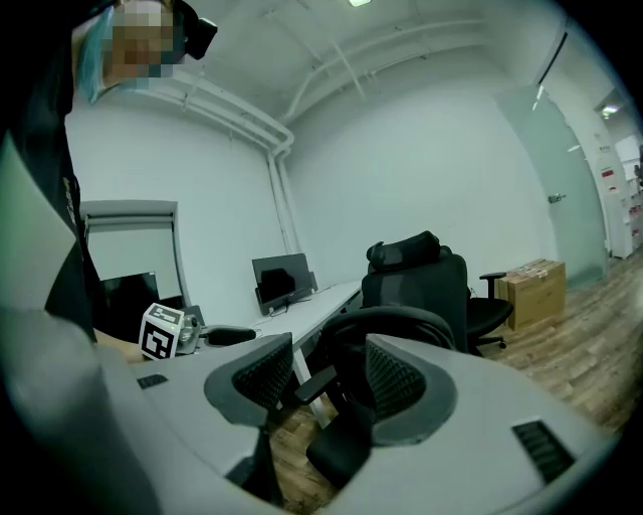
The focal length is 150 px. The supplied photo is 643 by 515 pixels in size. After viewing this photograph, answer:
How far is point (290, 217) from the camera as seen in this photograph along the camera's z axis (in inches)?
78.10

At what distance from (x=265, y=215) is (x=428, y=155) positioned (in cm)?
199.6

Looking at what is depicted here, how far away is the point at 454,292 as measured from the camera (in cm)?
53.0

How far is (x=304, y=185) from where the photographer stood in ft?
6.52

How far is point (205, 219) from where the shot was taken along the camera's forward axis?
1.05 metres

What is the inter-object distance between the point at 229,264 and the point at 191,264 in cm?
31.4

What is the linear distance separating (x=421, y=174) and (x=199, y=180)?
2.23 m

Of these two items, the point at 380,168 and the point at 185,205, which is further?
the point at 380,168

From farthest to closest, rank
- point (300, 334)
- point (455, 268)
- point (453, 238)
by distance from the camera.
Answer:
point (453, 238) > point (300, 334) > point (455, 268)

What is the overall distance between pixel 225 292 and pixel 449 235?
219.0 centimetres

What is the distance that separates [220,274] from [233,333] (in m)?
1.03

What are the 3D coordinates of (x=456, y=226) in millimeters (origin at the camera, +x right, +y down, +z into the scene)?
(1398, -342, 1290)

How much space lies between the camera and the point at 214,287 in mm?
1011

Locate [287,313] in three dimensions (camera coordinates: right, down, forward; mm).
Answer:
(-289, 433, 1164)

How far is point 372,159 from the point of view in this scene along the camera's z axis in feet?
5.25

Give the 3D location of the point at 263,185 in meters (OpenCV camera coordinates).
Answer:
(-0.764, -0.933, 1.748)

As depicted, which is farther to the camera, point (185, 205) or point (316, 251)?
point (316, 251)

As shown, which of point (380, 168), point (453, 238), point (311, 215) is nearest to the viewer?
point (453, 238)

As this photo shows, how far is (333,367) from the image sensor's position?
55.7 cm

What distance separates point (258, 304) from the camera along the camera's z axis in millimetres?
1212

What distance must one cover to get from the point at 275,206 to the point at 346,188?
917mm

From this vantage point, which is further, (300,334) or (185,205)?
(185,205)

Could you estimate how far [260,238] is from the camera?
1526 millimetres
